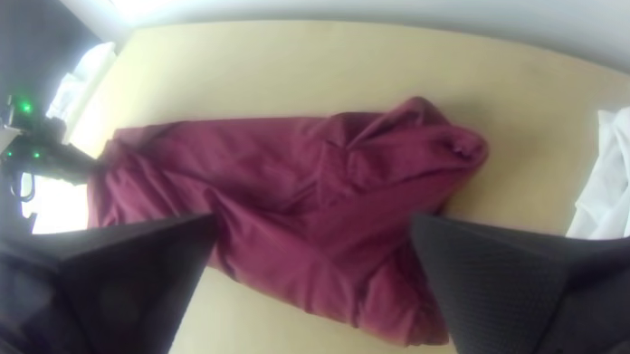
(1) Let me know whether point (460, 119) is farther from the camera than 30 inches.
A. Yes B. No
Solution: B
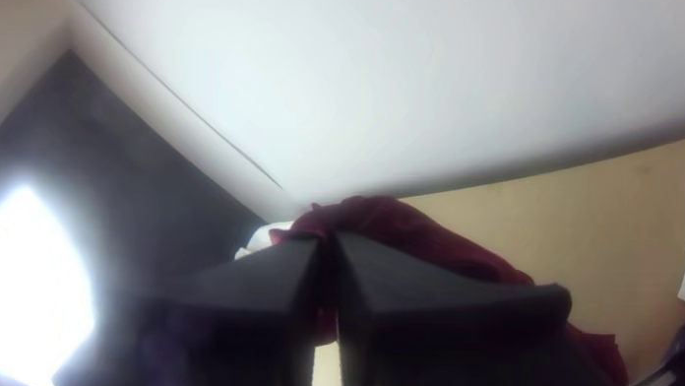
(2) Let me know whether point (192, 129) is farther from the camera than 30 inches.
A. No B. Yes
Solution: B
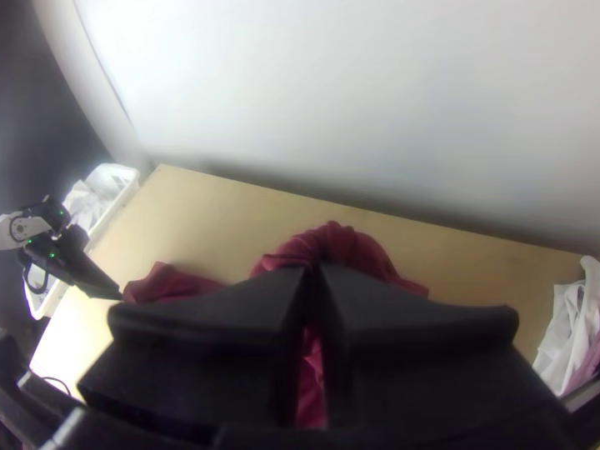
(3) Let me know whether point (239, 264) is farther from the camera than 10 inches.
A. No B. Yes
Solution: B
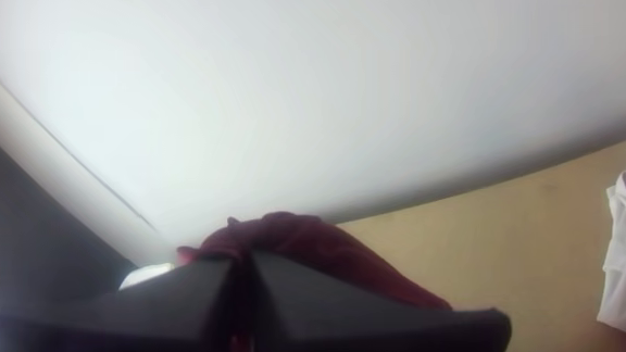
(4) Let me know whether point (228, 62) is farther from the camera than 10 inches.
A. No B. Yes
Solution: B
